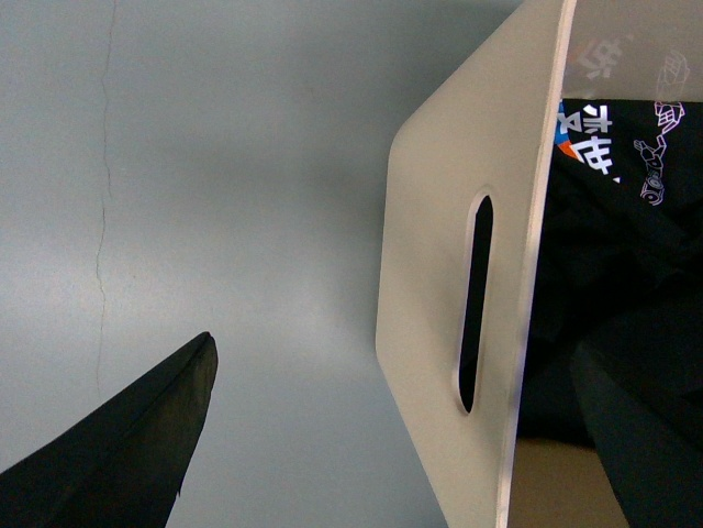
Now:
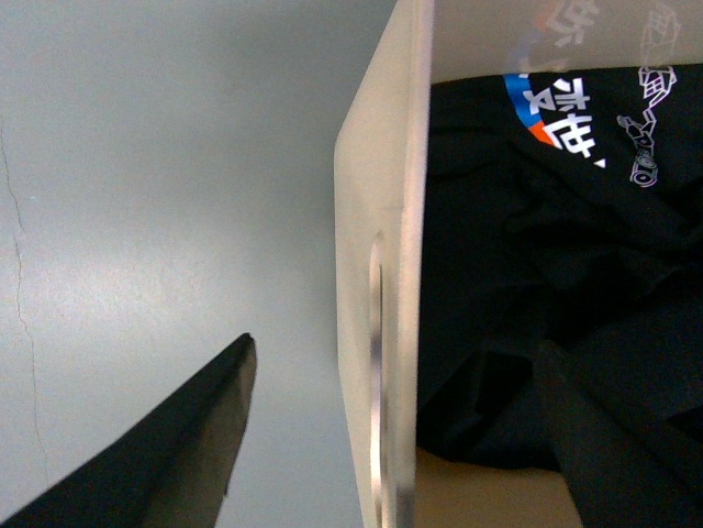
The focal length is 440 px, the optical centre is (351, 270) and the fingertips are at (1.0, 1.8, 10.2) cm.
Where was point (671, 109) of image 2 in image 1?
[679, 137]
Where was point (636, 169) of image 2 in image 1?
[645, 189]
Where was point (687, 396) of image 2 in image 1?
[685, 378]
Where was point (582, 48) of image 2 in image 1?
[609, 82]
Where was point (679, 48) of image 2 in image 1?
[688, 88]
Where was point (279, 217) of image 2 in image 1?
[333, 208]
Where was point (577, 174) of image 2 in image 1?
[597, 187]
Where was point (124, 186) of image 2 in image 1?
[201, 168]
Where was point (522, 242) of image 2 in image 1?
[548, 241]
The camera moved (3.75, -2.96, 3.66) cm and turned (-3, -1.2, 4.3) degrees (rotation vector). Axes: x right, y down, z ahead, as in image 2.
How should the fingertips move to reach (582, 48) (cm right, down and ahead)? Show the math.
Match in image 1: (609, 82)
Lens distortion: small
With the camera's turn undone = (609, 82) rotated by (3, 1.2, -4.3) degrees = (612, 31)
Parallax in x = 612 − 582 = 30 px
Pixels from centre = 612 − 351 = 261 px
Depth = (focal length × move right − pixels from centre × move ahead) / parallax = (440 × 3.75 − 261 × 3.66) / 30 = (1650 − 955.26) / 30 = 694.74 / 30 = 23.2 cm
Right of the camera ≈ 12.4 cm
Down from the camera ≈ -11.8 cm
Offset = (right, down, depth) − fingertips = (12.4, -11.8, 23.2) − (1.0, 1.8, 10.2) = (11.4, -13.6, 13.0) cm
Between the fingers? no
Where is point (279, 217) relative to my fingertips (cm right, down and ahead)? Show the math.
Match in image 1: (333, 208)
Lens distortion: small
With the camera's turn undone = (333, 208) rotated by (3, 1.2, -4.3) degrees = (337, 186)
Parallax in x = 337 − 279 = 58 px
Pixels from centre = 337 − 351 = -14 px
Depth = (focal length × move right − pixels from centre × move ahead) / parallax = (440 × 3.75 − (-14) × 3.66) / 58 = (1650 − (-51.24)) / 58 = 1701.24 / 58 = 29.3 cm
Right of the camera = (x − centre x) × depth / focal length = (279 − 351) × 29.3 / 440 = -4.8 cm
Down from the camera = (y − centre y) × depth / focal length = (217 − 270) × 29.3 / 440 = -3.5 cm
Offset = (right, down, depth) − fingertips = (-4.8, -3.5, 29.3) − (1.0, 1.8, 10.2) = (-5.8, -5.3, 19.1) cm
Between the fingers? no
